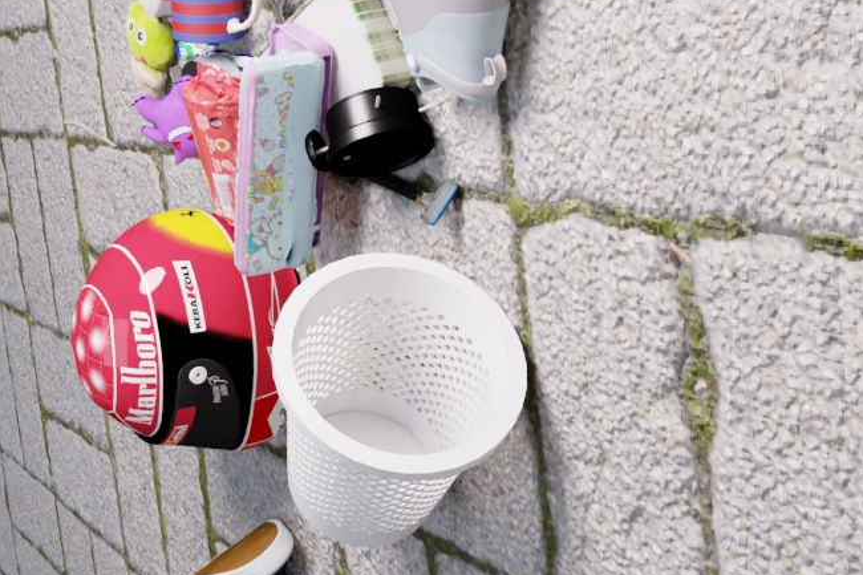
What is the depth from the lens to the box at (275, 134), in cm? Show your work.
Opposite edges: (289, 24), (273, 273)
Actual size across the line of sight ~ 22.1 cm
Apparent size = sqrt((289 - 273)**2 + (273 - 24)**2) = 250 px
Focal length ~ 1220 px
Depth = focal length * actual size / apparent size = 1220 * 22.1 / 250 = 107.8 cm
